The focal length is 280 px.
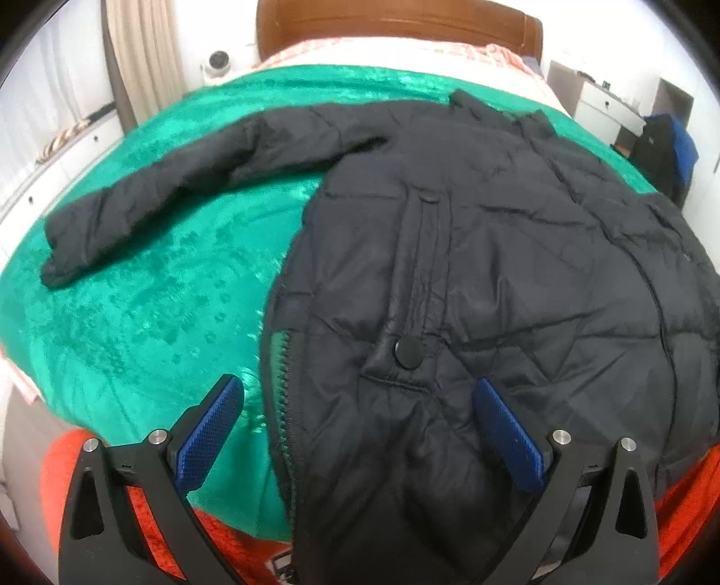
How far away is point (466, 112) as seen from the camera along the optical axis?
365 mm

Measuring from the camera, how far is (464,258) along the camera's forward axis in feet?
0.479

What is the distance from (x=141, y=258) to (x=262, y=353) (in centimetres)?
17.6

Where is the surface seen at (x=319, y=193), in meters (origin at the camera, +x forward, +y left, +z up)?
(0.199, 0.028, 0.079)

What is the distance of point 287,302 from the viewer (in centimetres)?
13.8

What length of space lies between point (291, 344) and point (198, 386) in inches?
2.65

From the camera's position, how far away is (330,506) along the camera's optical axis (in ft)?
0.271

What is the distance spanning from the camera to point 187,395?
5.05 inches

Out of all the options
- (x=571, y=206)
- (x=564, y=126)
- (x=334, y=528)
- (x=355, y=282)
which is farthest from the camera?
(x=564, y=126)

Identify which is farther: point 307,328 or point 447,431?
point 307,328

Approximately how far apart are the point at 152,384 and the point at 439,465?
162mm

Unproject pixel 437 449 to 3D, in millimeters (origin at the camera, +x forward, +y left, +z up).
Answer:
(94, -31, -60)

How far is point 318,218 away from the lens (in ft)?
0.591

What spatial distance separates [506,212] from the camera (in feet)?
0.539

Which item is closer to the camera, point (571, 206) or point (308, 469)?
point (308, 469)

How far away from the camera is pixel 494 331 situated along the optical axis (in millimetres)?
117

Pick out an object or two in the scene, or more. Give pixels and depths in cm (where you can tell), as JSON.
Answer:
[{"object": "wooden headboard", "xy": [396, 22]}, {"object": "orange blanket", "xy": [63, 484]}, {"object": "white dresser", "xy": [603, 107]}, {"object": "black quilted puffer jacket", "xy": [486, 279], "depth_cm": 13.5}, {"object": "chair", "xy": [665, 149]}, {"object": "green bedspread", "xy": [149, 310], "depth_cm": 16.0}]

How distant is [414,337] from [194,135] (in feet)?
1.576
